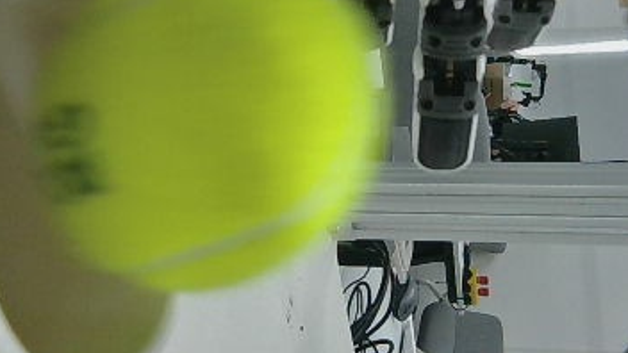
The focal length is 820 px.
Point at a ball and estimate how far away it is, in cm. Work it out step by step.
Location: (207, 118)
Endpoints: (44, 158), (375, 75)
Size in the image = sqrt((375 - 44)^2 + (158 - 75)^2) = 341 px
Real size: about 5.9 cm
Depth = focal length * real size / size in the image = 820 * 5.9 / 341 = 14.2 cm
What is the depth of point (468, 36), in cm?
20.0
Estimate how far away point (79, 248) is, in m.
0.15
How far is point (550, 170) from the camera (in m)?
0.64
